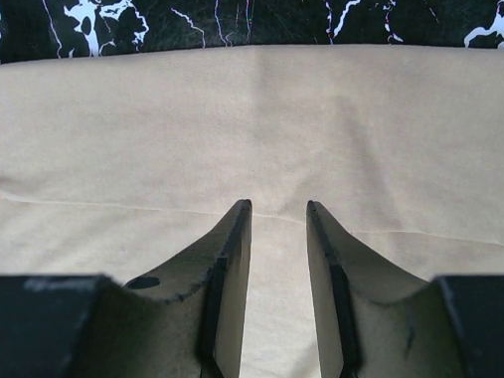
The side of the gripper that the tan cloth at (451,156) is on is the right.
